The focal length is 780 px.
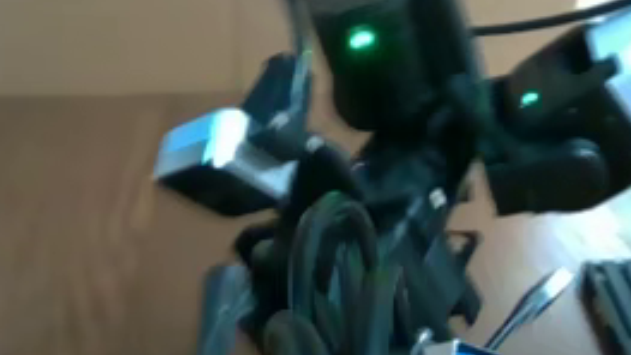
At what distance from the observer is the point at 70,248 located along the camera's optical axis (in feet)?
2.362

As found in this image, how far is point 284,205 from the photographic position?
32.0cm

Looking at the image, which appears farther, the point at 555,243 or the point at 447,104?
the point at 555,243

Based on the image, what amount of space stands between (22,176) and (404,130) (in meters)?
0.566

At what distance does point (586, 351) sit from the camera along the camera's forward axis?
1.980 feet

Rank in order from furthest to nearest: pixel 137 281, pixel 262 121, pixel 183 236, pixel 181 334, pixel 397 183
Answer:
pixel 183 236 → pixel 137 281 → pixel 181 334 → pixel 397 183 → pixel 262 121

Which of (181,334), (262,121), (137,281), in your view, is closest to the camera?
(262,121)

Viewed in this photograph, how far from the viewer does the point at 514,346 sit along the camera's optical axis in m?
0.610

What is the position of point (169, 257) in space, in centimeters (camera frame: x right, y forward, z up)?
(-13.0, 70.8, -7.2)

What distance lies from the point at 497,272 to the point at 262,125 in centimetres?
43.7

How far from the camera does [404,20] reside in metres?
0.342

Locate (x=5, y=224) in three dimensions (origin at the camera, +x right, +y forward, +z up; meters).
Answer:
(-0.292, 0.753, -0.044)

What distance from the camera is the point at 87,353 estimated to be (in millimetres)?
612

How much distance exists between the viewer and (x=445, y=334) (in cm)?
30.6

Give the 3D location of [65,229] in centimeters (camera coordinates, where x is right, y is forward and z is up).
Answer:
(-23.3, 74.4, -4.8)

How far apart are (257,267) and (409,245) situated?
0.079 meters

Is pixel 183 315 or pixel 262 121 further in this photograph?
pixel 183 315

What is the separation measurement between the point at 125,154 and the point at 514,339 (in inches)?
18.14

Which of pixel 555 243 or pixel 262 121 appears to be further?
pixel 555 243

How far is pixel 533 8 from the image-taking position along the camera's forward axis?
883 millimetres

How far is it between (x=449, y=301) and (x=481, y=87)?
109 mm

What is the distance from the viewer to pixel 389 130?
37.4 cm

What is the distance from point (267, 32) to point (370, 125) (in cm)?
55.5
